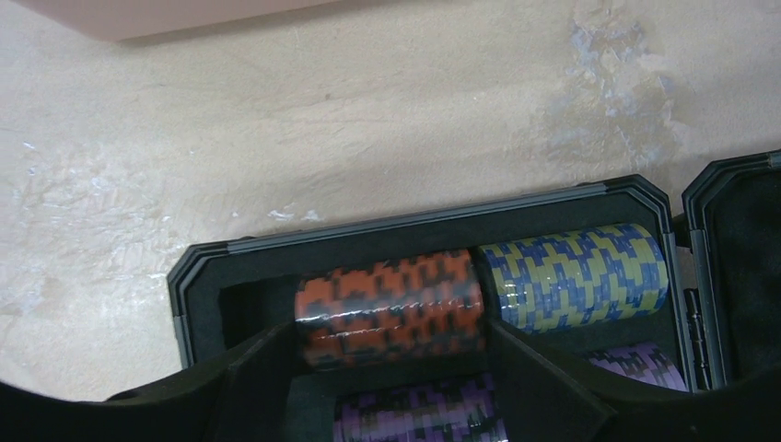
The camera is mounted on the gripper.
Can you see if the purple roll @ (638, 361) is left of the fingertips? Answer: no
